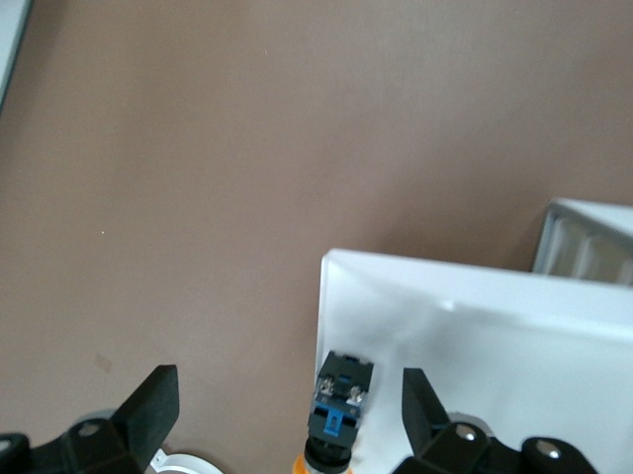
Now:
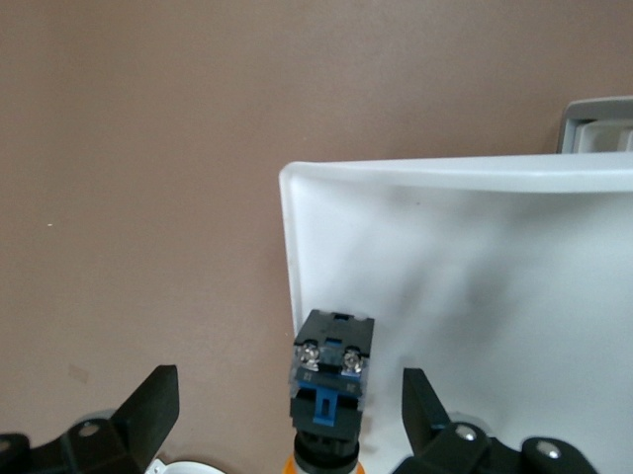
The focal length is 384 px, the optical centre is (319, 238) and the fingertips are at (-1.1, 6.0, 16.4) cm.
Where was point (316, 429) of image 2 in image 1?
[324, 437]
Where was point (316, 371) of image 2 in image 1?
[330, 396]
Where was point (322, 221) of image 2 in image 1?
[349, 292]
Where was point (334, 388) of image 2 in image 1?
[341, 410]
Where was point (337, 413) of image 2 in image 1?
[341, 428]
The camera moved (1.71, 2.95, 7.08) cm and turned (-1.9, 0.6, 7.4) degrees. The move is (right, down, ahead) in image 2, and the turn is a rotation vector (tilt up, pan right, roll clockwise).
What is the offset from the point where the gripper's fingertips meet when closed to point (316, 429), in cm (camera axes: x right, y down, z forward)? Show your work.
Match in image 1: (324, 437)
Lens distortion: small
Corrected for the turn = (324, 437) rotated by (1.9, -0.6, -7.4) degrees = (344, 419)
Shift in x = 344 - 316 = 28 px
Pixels from centre = 344 - 319 = 25 px
Depth = (focal length · move right - pixels from centre · move ahead) / shift = (384 · 1.71 - 25 · 7.08) / 28 = (656.64 - 177) / 28 = 479.64 / 28 = 17.1 cm
Right of the camera = (x - centre x) · depth / focal length = (316 - 319) · 17.1 / 384 = -0.1 cm
Down from the camera = (y - centre y) · depth / focal length = (429 - 238) · 17.1 / 384 = 8.5 cm
From the fingertips = (right, down, depth) - fingertips = (-0.1, 8.5, 17.1) - (-1.1, 6.0, 16.4) = (1.0, 2.5, 0.7) cm
Would closing now pinch that exact spot? no
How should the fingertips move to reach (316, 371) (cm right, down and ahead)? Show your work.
Match in image 1: (330, 396)
Lens distortion: small
Corrected for the turn = (330, 396) rotated by (1.9, -0.6, -7.4) degrees = (345, 379)
Shift in x = 345 - 316 = 29 px
Pixels from centre = 345 - 319 = 26 px
Depth = (focal length · move right - pixels from centre · move ahead) / shift = (384 · 1.71 - 26 · 7.08) / 29 = (656.64 - 184.08) / 29 = 472.56 / 29 = 16.3 cm
Right of the camera = (x - centre x) · depth / focal length = (316 - 319) · 16.3 / 384 = -0.1 cm
Down from the camera = (y - centre y) · depth / focal length = (371 - 238) · 16.3 / 384 = 5.6 cm
From the fingertips = (right, down, depth) - fingertips = (-0.1, 5.6, 16.3) - (-1.1, 6.0, 16.4) = (1.0, -0.4, -0.1) cm
Would closing now pinch that exact spot? yes
